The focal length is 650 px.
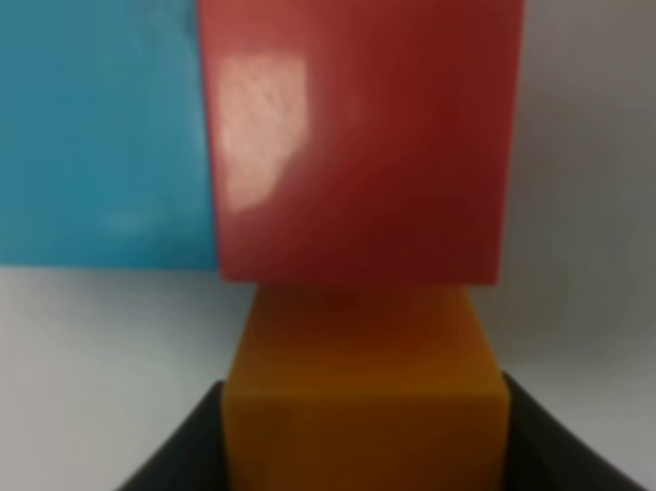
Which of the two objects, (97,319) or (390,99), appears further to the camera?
(97,319)

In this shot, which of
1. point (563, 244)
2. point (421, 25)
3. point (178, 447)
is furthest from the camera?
point (563, 244)

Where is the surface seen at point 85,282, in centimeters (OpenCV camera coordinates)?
(-5.7, 0.9, 15.6)

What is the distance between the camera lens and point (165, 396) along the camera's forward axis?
0.163 meters

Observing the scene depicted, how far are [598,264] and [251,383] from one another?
80mm

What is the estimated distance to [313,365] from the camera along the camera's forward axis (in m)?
0.110

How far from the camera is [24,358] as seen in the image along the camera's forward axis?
0.163 metres

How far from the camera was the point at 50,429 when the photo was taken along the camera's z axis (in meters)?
0.168

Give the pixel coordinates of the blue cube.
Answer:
(95, 125)

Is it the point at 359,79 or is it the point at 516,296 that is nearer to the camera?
the point at 359,79

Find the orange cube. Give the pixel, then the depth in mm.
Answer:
[363,405], 104 mm

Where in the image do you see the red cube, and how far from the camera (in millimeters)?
(358, 135), 90 millimeters

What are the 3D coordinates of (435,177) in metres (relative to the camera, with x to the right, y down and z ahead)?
(0.015, -0.009, 0.091)

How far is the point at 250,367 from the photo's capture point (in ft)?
0.361

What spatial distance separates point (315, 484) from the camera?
0.108m

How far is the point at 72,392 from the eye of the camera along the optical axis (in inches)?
6.51

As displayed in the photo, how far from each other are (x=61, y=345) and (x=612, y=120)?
134 mm

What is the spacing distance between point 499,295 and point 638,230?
0.031 m

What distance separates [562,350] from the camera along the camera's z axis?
5.85 inches
